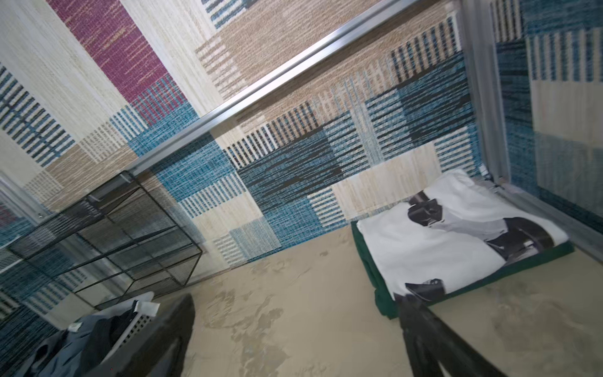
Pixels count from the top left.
Q: After a top-bottom mirror of this image, would the part of the white t-shirt located at (433, 251) sit in the right or left half?
A: right
Q: With pixel x increasing to the right, is the image centre's x minus the white t-shirt located at (433, 251)'s x-coordinate positive or negative?
A: negative
